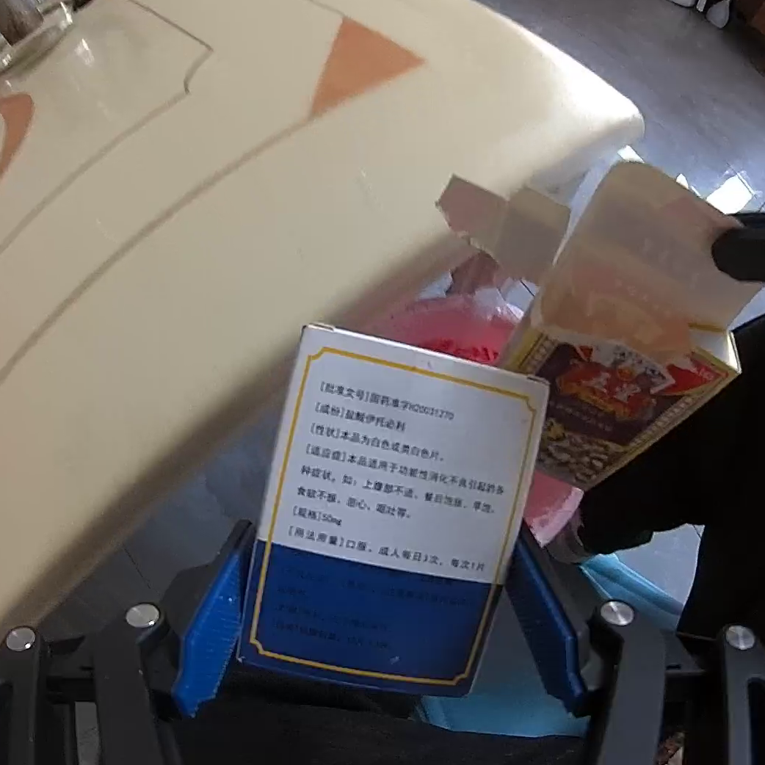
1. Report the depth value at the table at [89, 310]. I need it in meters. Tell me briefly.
The table at [89, 310] sits 0.213 meters from the camera.
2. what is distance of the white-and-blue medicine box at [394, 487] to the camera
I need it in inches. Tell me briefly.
The white-and-blue medicine box at [394, 487] appears at a camera distance of 3.9 inches.
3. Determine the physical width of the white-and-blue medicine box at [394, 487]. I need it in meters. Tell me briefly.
The estimated width of the white-and-blue medicine box at [394, 487] is 0.059 meters.
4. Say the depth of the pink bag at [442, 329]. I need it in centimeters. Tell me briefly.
The camera sees the pink bag at [442, 329] at a depth of 45.9 centimeters.
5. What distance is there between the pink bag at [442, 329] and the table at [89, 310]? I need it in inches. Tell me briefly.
The distance from the pink bag at [442, 329] to the table at [89, 310] is 13.3 inches.
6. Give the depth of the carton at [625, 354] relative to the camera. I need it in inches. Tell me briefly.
The z-distance from the camera to the carton at [625, 354] is 4.2 inches.
